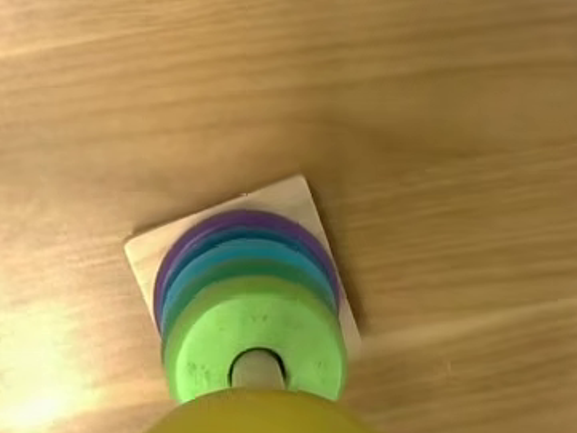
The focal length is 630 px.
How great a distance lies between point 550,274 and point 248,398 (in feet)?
0.838

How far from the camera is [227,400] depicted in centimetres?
9.2

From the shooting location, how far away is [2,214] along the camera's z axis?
276 millimetres

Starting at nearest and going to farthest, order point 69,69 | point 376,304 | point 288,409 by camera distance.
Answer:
1. point 288,409
2. point 69,69
3. point 376,304

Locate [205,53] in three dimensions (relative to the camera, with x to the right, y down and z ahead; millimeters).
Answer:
(-37, -71, 280)

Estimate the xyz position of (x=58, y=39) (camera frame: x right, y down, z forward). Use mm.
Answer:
(-100, -77, 272)

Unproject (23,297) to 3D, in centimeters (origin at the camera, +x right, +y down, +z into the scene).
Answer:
(-12.3, 3.8, 28.1)

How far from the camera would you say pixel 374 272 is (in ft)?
0.982

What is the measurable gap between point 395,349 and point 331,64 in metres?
0.137

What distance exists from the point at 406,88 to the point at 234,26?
0.270 ft

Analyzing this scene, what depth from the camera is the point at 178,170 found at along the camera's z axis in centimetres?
28.4

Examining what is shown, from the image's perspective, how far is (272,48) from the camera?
0.283m

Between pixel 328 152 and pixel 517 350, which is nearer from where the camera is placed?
pixel 328 152

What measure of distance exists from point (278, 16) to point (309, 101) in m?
0.039

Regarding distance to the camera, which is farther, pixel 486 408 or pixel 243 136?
pixel 486 408

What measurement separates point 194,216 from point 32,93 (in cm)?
9.0

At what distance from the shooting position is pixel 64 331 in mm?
285

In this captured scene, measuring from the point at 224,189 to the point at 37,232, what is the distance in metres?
0.088

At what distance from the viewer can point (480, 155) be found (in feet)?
0.983

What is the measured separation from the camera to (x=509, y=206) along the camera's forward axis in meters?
0.304

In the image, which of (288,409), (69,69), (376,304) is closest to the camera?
(288,409)

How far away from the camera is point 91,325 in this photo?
286 mm
